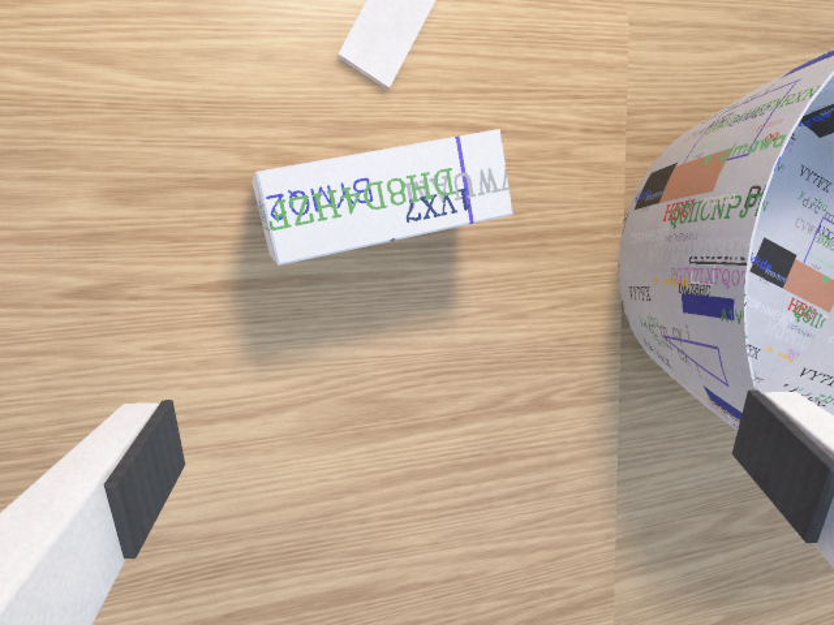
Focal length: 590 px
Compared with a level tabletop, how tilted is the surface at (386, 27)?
0 deg
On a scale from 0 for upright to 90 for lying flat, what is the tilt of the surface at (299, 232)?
90 deg
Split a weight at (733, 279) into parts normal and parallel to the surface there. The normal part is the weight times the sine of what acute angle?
6 deg
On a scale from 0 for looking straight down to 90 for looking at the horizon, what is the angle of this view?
19 deg
